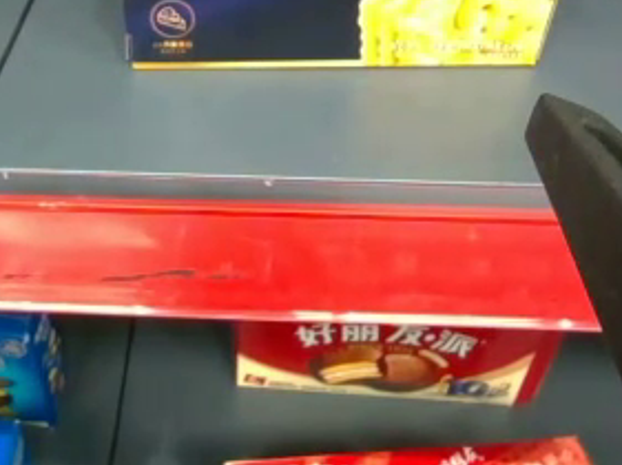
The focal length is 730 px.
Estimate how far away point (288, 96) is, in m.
0.280
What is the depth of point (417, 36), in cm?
28.9
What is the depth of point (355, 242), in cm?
24.4
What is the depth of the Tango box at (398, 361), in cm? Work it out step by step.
Physical span ≈ 25.5 cm
Edge pixels: (238, 353), (546, 369)
Span in pixels = √((546 - 238)² + (369 - 353)²) = 308 px
Depth = focal length × physical span / span in pixels = 730 × 25.5 / 308 = 60.4 cm
